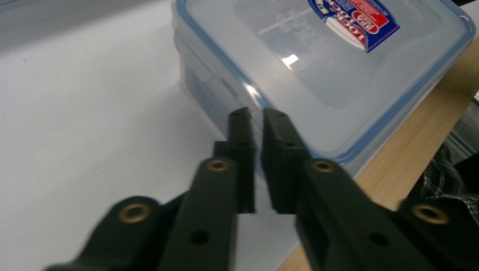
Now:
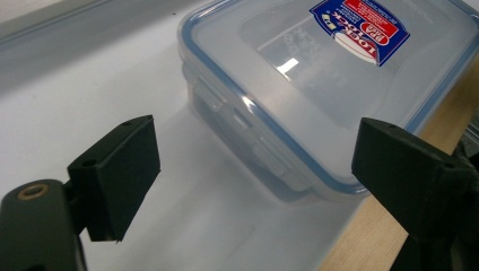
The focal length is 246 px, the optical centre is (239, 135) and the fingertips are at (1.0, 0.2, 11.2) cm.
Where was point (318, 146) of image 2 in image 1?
[303, 120]
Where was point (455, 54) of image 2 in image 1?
[443, 49]
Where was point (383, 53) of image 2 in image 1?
[372, 41]
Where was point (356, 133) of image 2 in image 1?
[341, 113]
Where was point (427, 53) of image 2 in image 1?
[415, 46]
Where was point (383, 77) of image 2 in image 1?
[370, 63]
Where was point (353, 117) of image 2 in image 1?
[338, 98]
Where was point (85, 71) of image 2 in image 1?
[78, 42]
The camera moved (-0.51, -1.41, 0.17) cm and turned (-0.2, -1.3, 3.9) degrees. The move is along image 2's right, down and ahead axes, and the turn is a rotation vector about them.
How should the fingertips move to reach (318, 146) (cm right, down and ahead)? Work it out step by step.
In image 1: (303, 120)
Lens distortion: small
With the camera's turn undone = (303, 120) rotated by (0.2, 1.3, -3.9) degrees = (308, 115)
Disparity in y = 115 - 146 = -31 px
Pixels from centre = 115 - 135 = -20 px
Depth = (focal length * move down - pixels from centre * move ahead) / disparity = (246 * (-1.41) - (-20) * 0.17) / (-31) = (-346.86 - (-3.4)) / (-31) = -343.46 / (-31) = 11.1 cm
Right of the camera = (x - centre x) * depth / focal length = (318 - 239) * 11.1 / 246 = 3.6 cm
Down from the camera = (y - centre y) * depth / focal length = (146 - 135) * 11.1 / 246 = 0.5 cm
Offset = (right, down, depth) - fingertips = (3.6, 0.5, 11.1) - (1.0, 0.2, 11.2) = (2.6, 0.3, -0.1) cm
Is that point where the fingertips would close? maybe
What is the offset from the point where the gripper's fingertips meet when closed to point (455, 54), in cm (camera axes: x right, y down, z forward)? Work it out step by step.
In image 1: (443, 49)
Lens distortion: small
With the camera's turn undone = (443, 49) rotated by (0.2, 1.3, -3.9) degrees = (446, 32)
Disparity in y = 32 - 54 = -22 px
Pixels from centre = 32 - 135 = -103 px
Depth = (focal length * move down - pixels from centre * move ahead) / disparity = (246 * (-1.41) - (-103) * 0.17) / (-22) = (-346.86 - (-17.51)) / (-22) = -329.35 / (-22) = 15.0 cm
Right of the camera = (x - centre x) * depth / focal length = (455 - 239) * 15.0 / 246 = 13.2 cm
Down from the camera = (y - centre y) * depth / focal length = (54 - 135) * 15.0 / 246 = -4.9 cm
Offset = (right, down, depth) - fingertips = (13.2, -4.9, 15.0) - (1.0, 0.2, 11.2) = (12.2, -5.1, 3.8) cm
Is that point where the fingertips would close? no
